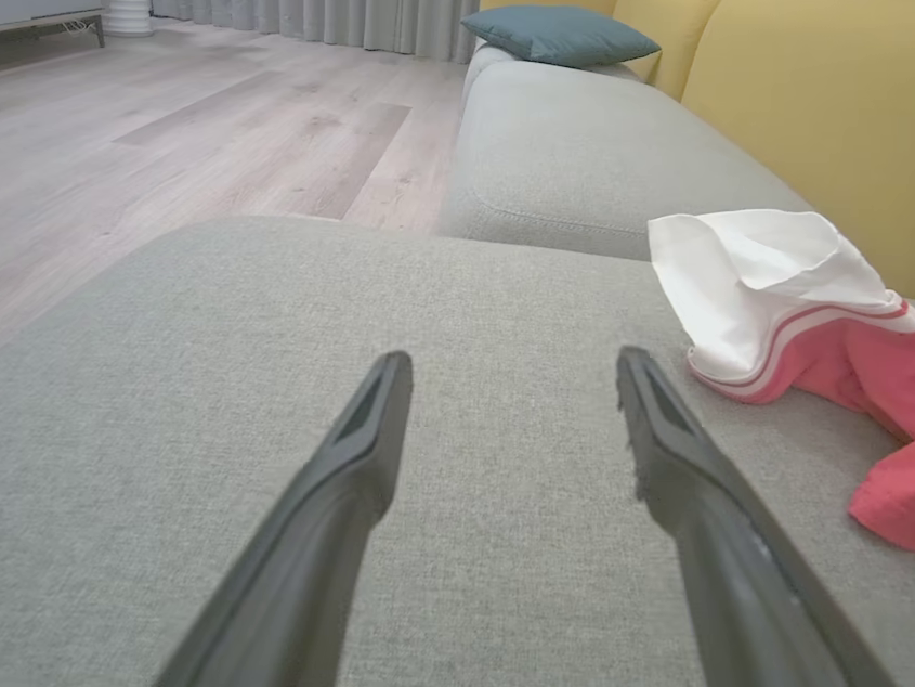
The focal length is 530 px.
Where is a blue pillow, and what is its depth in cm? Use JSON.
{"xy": [559, 30], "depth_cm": 156.7}
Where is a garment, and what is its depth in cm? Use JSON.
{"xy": [902, 385], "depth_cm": 25.8}
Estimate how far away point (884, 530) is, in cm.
23.2
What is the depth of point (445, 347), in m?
0.309
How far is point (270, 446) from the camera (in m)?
0.235
